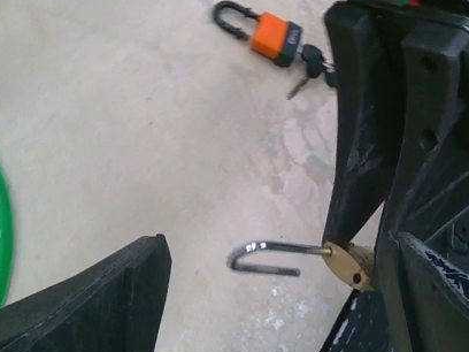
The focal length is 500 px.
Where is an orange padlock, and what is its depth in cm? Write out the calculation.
Position in the image: (276, 36)
Opposite edges: (213, 8), (297, 50)
Size in pixels = sqrt((297 - 213)^2 + (50 - 8)^2) = 94 px
Real size ≈ 8.6 cm
Depth = focal length * real size / size in pixels = 500 * 8.6 / 94 = 45.7 cm
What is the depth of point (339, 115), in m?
0.23
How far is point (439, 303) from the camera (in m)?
0.10
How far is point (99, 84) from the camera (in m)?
0.37
